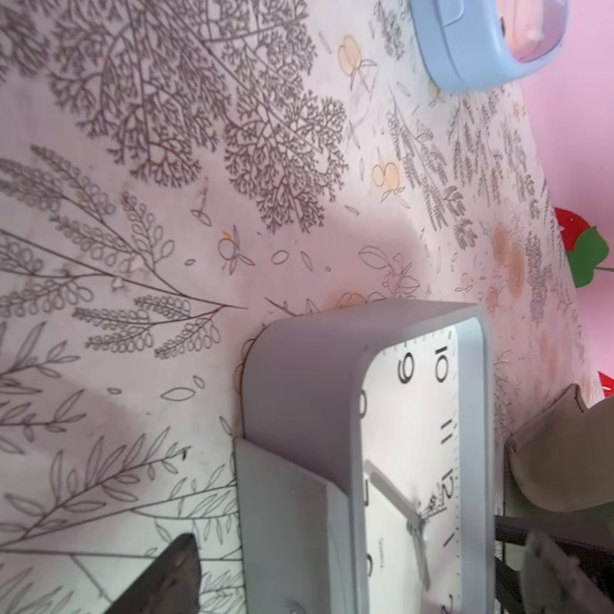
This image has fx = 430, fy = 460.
Q: in the tool frame, how should the end effector translate to align with the alarm clock at (332, 429)?
Answer:
Move 8 mm to the left and 17 mm up.
Quick check: fingertips to the alarm clock at (332, 429), along the approach axis, how far?
Answer:
The alarm clock at (332, 429): 17 mm.
